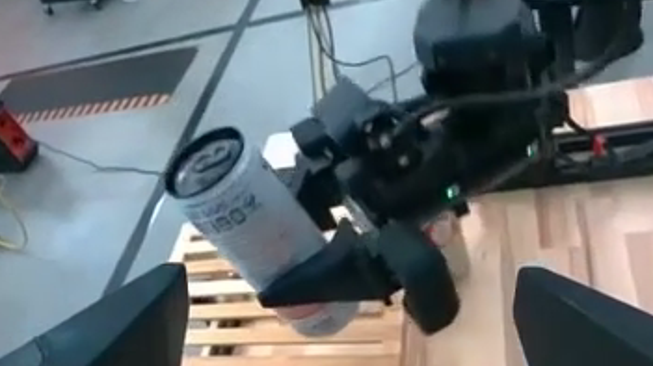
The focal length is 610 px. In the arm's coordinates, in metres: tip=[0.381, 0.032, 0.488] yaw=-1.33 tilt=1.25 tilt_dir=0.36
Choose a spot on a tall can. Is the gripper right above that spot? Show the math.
Tall can: at (224, 186)
Going straight down, the gripper lands: below the image
Gap right in the image ≈ -0.090 m
Gap up in the image ≈ 0.183 m
Image right, in the arm's axes = (cos(yaw), sin(yaw)) = (cos(-1.33), sin(-1.33)) = (0.238, -0.971)
Image up, in the arm's axes = (-sin(yaw), cos(yaw)) = (0.971, 0.238)
Move = gap right * image right + gap up * image up = -0.090 * (0.238, -0.971) + 0.183 * (0.971, 0.238) = (0.156, 0.131) m
New position = tip + move = (0.381, 0.032) + (0.156, 0.131) = (0.537, 0.163) m
Distance to move = sqrt(0.156^2 + 0.131^2) = 0.204 m
Lined up (within 0.02 m)? 0.204 >= 0.02, so no
